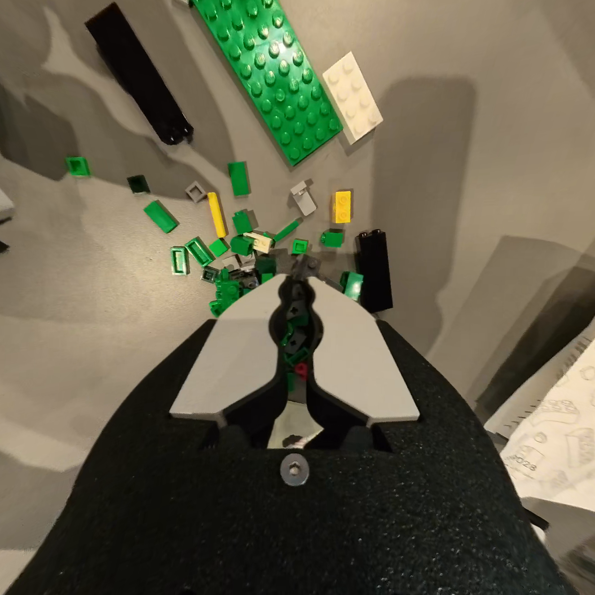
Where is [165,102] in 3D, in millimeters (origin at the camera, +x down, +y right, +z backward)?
(-90, -60, -115)

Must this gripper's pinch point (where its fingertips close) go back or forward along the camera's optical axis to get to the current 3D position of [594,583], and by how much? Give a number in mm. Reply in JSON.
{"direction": "forward", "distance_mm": 1592}

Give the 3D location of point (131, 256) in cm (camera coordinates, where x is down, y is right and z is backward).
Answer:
(-2.4, -9.5, -14.3)

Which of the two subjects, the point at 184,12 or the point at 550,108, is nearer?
the point at 184,12

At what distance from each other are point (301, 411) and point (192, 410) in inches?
5.55

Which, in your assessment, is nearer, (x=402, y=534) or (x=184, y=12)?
(x=402, y=534)

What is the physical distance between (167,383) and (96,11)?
16.2cm

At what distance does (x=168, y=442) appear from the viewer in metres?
0.057

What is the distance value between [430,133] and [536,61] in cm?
6.1

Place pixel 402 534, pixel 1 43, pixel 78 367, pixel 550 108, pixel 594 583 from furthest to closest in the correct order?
pixel 594 583
pixel 78 367
pixel 550 108
pixel 1 43
pixel 402 534

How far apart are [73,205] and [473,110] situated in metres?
0.219

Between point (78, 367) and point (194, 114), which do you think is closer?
point (194, 114)

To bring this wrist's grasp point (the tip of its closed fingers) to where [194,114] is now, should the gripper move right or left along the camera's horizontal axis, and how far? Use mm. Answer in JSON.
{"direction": "left", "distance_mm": 51}

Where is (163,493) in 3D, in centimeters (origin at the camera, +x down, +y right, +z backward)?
(3.6, -2.5, -4.6)

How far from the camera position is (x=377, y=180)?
0.464 feet

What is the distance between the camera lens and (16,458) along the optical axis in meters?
0.180

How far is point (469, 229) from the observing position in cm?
15.5

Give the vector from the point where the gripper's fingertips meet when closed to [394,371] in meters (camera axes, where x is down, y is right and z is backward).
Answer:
(0.032, 0.029, 0.069)

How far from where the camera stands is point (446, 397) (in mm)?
68

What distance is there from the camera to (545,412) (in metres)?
0.156

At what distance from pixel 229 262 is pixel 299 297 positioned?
46 mm

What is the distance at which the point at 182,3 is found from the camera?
11.1 cm

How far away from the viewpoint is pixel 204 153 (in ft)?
0.427

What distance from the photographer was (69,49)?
0.112 m

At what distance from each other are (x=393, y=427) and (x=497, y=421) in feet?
0.611

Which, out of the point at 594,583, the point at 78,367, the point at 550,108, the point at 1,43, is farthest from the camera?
the point at 594,583

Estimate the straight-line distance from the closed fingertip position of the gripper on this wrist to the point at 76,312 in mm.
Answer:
135
